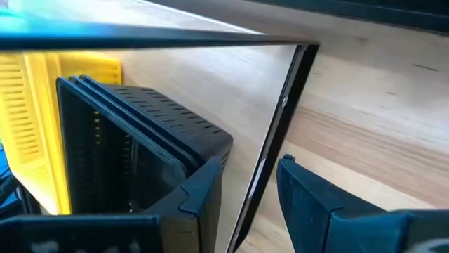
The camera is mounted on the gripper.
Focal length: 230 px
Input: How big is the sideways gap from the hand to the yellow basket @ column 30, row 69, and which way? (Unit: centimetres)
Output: Roughly 14.2 cm left.
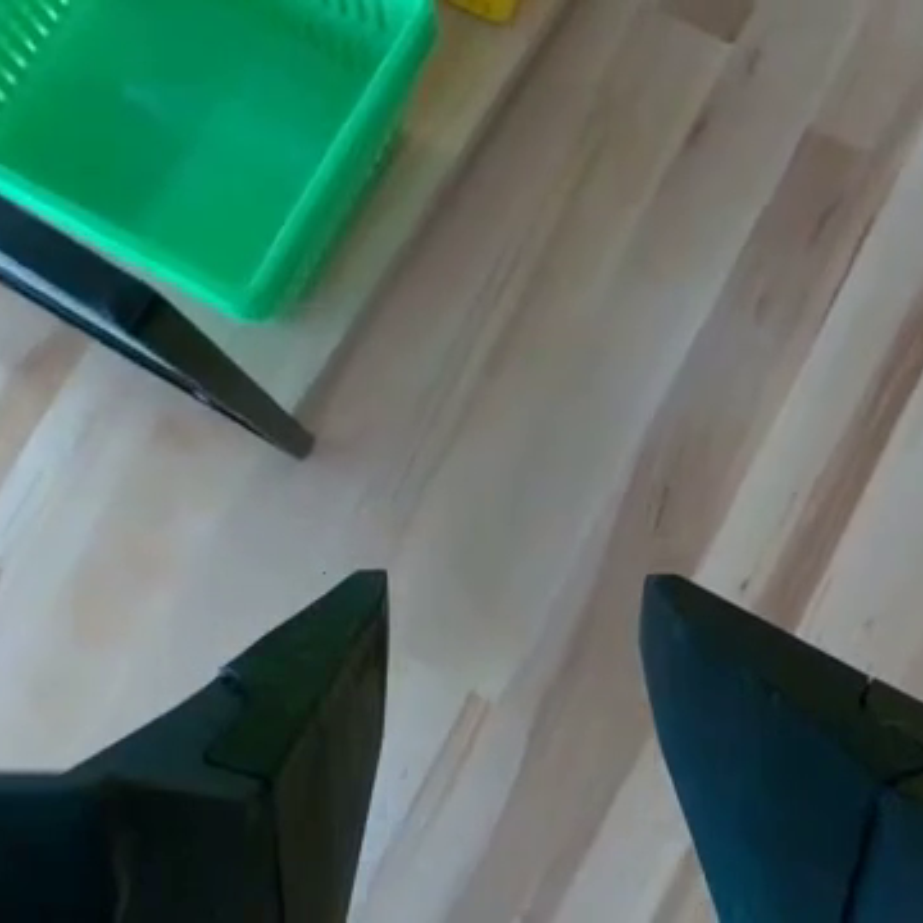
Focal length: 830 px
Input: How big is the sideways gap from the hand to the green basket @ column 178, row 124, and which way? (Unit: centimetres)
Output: Roughly 11.5 cm left.
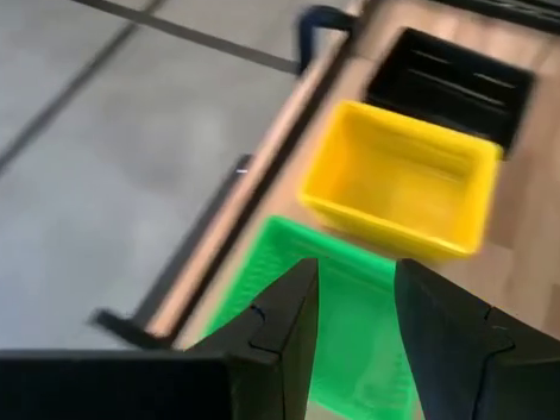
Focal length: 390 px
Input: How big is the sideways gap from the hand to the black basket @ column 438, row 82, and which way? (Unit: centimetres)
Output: Roughly 12.0 cm right.
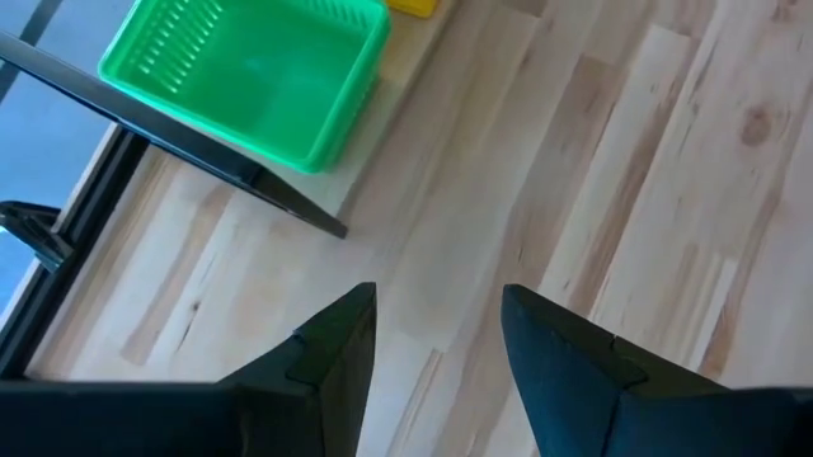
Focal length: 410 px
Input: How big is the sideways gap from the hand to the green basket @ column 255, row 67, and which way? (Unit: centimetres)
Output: Roughly 13.1 cm left.
